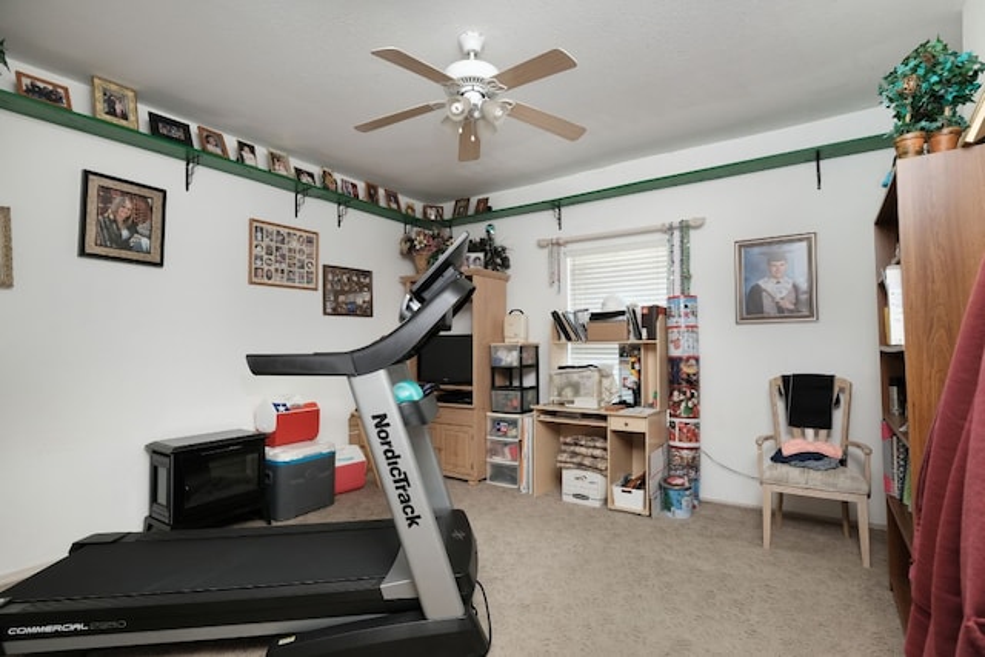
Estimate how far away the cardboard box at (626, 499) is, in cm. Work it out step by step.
Edge pixels: (612, 499), (645, 499)
Actual span ≈ 22.3 cm
Span in pixels = 645 - 612 = 33 px
Focal length ≈ 480 px
Distance = focal length * actual span / span in pixels = 480 * 22.3 / 33 = 324.4 cm
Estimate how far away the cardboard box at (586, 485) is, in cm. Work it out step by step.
Edge pixels: (560, 487), (606, 487)
Actual span ≈ 33.7 cm
Span in pixels = 606 - 560 = 46 px
Distance = focal length * actual span / span in pixels = 480 * 33.7 / 46 = 351.7 cm
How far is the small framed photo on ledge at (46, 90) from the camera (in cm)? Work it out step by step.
Edge pixels: (15, 81), (71, 99)
Actual span ≈ 31.0 cm
Span in pixels = sqrt((71 - 15)^2 + (99 - 81)^2) = 59 px
Distance = focal length * actual span / span in pixels = 480 * 31.0 / 59 = 252.2 cm
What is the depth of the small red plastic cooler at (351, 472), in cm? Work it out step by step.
Edge pixels: (351, 444), (351, 492)
Actual span ≈ 37.3 cm
Span in pixels = 492 - 444 = 48 px
Distance = focal length * actual span / span in pixels = 480 * 37.3 / 48 = 373.0 cm
